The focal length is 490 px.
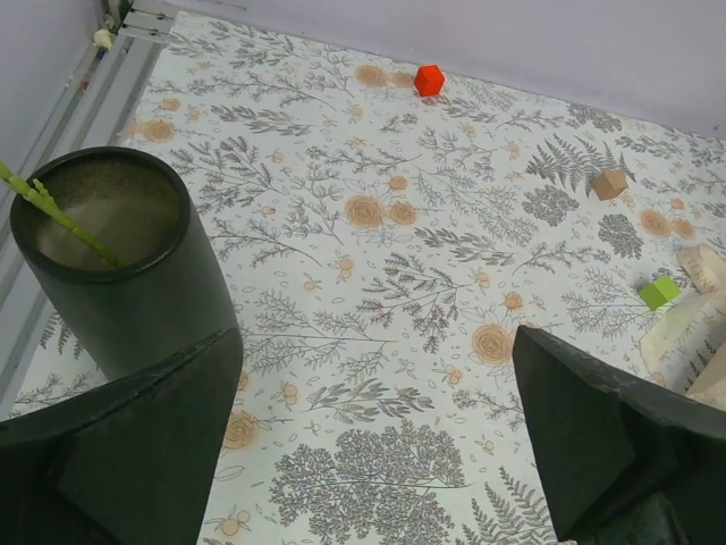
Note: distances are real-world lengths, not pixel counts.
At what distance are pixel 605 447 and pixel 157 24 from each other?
0.65m

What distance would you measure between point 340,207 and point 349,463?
245 millimetres

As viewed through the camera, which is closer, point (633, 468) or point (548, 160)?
point (633, 468)

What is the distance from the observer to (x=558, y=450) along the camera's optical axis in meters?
0.11

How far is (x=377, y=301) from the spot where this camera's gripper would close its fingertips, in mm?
305

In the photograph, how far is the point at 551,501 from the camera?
11.4cm

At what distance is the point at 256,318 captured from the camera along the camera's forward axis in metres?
0.42

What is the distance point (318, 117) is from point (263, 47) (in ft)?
0.40

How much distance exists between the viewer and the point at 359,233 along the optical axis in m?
0.49

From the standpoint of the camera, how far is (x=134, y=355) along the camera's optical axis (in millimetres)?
259

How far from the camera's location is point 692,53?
59.0cm

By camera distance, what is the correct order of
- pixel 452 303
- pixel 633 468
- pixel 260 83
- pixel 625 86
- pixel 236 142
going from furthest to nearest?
pixel 625 86
pixel 260 83
pixel 236 142
pixel 452 303
pixel 633 468

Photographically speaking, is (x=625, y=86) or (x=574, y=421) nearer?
(x=574, y=421)

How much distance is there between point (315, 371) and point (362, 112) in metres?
0.31

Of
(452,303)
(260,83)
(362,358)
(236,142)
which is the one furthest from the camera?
(260,83)

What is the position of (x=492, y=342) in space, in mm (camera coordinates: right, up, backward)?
(123, -66, -456)

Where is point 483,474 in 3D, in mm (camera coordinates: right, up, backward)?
(101, -167, -398)

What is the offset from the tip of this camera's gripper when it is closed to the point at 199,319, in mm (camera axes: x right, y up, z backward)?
(-92, -5, -115)

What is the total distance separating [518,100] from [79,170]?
1.810 ft

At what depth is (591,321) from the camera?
488 mm

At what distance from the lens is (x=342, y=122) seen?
21.75 inches

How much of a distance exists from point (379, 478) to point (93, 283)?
0.27 meters

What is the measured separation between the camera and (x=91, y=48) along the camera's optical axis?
0.57 m

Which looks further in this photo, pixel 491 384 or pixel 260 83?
pixel 260 83

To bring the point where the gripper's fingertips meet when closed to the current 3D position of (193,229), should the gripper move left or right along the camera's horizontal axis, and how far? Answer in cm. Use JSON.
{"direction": "left", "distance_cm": 8.1}

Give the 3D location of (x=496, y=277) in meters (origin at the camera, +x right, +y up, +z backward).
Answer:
(0.136, -0.005, -0.492)

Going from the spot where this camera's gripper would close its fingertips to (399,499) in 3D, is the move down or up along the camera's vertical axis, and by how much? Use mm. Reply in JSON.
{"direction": "down", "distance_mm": 157}
